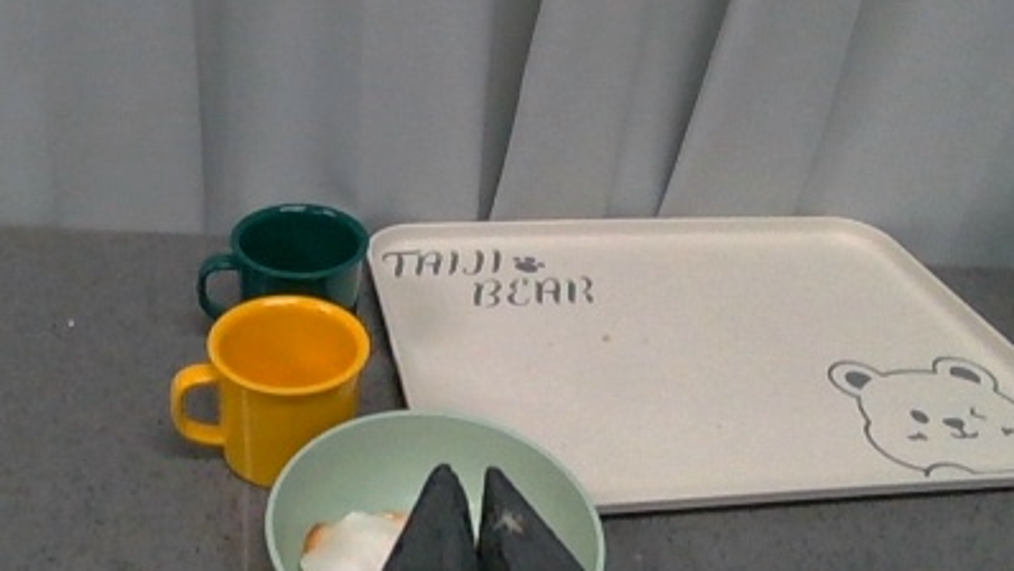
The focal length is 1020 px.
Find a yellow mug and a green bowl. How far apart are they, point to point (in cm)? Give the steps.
Yellow mug: at (286, 353), depth ~ 51.2 cm
Green bowl: at (370, 465), depth ~ 45.5 cm
Difference in the image plane ~ 6.2 cm
Depth difference = 51.2 - 45.5 = 5.7 cm
Straight-line distance = sqrt(difference in the image plane**2 + depth difference**2) = sqrt(6.2**2 + 5.7**2) = 8.4 cm
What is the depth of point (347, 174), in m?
0.680
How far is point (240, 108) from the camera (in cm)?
66.0
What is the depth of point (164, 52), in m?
0.631
